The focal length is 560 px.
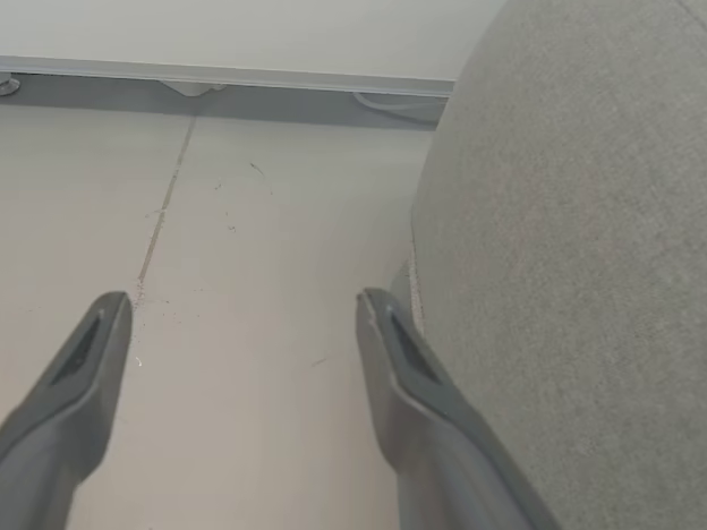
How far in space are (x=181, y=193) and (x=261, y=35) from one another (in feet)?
0.616

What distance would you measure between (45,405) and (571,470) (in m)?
0.158

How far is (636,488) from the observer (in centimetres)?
15.8

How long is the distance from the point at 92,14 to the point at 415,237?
0.414 meters

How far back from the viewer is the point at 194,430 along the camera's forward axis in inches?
15.83

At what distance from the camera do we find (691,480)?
14.4 centimetres

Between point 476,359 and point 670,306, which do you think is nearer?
point 670,306

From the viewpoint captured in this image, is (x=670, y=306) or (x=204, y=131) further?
(x=204, y=131)

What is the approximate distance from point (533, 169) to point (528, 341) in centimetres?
6.4

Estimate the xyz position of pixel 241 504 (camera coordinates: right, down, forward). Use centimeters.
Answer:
(-7.5, 15.9, 37.8)

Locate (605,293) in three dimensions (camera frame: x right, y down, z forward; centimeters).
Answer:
(7.0, 0.8, 17.9)

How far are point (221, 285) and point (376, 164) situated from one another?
0.232m

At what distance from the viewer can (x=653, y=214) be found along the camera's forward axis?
170 mm

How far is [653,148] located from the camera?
0.177 m

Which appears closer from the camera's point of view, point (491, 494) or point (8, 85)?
point (491, 494)

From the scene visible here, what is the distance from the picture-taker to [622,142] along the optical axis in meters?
0.188

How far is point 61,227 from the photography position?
49.4cm

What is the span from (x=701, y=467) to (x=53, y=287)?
0.458 meters

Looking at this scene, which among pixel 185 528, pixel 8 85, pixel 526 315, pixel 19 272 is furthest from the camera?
pixel 8 85

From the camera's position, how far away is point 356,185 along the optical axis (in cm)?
59.0

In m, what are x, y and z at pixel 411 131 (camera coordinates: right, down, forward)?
(0.066, -0.155, 0.664)

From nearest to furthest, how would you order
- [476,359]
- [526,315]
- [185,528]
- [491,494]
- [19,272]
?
[491,494] < [526,315] < [476,359] < [185,528] < [19,272]

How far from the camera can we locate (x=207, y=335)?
45.1 cm
